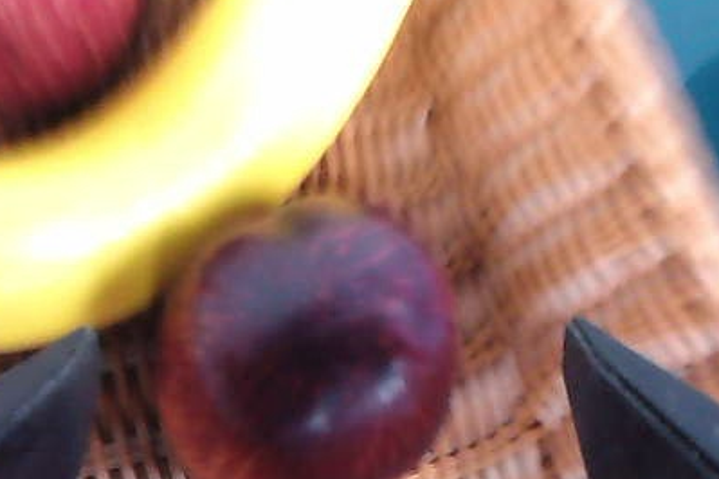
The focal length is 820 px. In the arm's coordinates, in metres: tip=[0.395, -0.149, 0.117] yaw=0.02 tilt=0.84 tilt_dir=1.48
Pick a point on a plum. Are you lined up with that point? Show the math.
Plum: at (305, 355)
Going straight down, the gripper lands at: (327, 374)
Error right in the image ≈ -0.004 m
Error up in the image ≈ 0.003 m
Image right, in the arm's axes = (cos(yaw), sin(yaw)) = (cos(0.02), sin(0.02)) = (1.000, 0.020)
Image up, in the arm's axes = (-sin(yaw), cos(yaw)) = (-0.020, 1.000)
Move = error right × image right + error up × image up = -0.004 × (1.000, 0.020) + 0.003 × (-0.020, 1.000) = (-0.004, 0.003) m
New position = tip + move = (0.395, -0.149) + (-0.004, 0.003) = (0.391, -0.146) m
Distance to move = √((-0.004)² + 0.003²) = 0.005 m
Lined up (within 0.02 m)? 0.005 < 0.02, so yes
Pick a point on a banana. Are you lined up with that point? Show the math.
Banana: at (231, 58)
Going straight down, the gripper lands at: (327, 374)
Error right in the image ≈ -0.021 m
Error up in the image ≈ 0.072 m
Image right, in the arm's axes = (cos(yaw), sin(yaw)) = (cos(0.02), sin(0.02)) = (1.000, 0.020)
Image up, in the arm's axes = (-sin(yaw), cos(yaw)) = (-0.020, 1.000)
Move = error right × image right + error up × image up = -0.021 × (1.000, 0.020) + 0.072 × (-0.020, 1.000) = (-0.022, 0.072) m
New position = tip + move = (0.395, -0.149) + (-0.022, 0.072) = (0.373, -0.077) m
Distance to move = √((-0.022)² + 0.072²) = 0.075 m
Lined up (within 0.02 m)? 0.075 ≥ 0.02, so no
